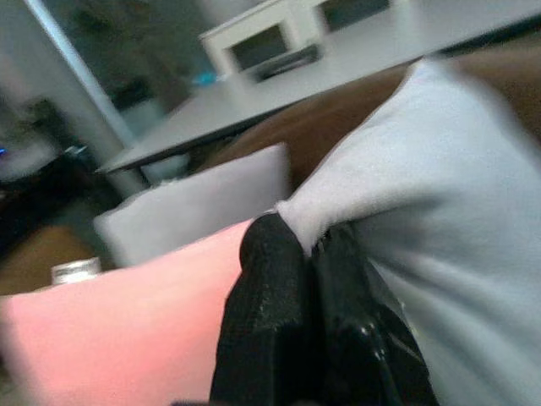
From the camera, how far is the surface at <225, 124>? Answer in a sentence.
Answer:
Relative to the camera, the surface at <225, 124> sits at a depth of 31.1 inches.
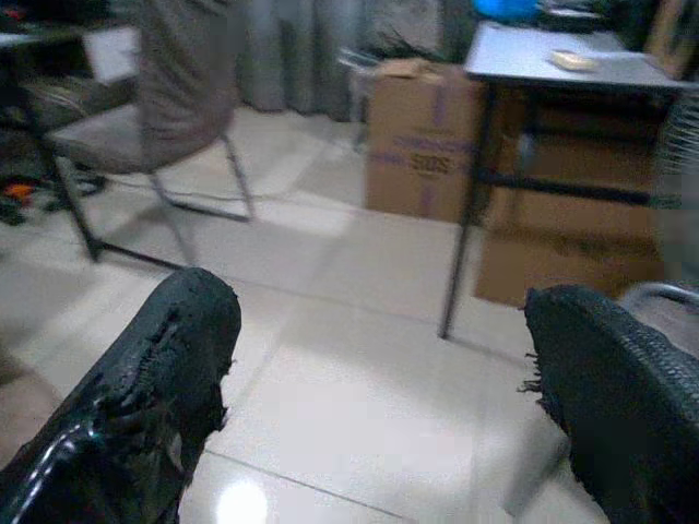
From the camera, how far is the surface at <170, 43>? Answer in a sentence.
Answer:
Relative to the camera, the surface at <170, 43> sits at a depth of 41.3 inches.
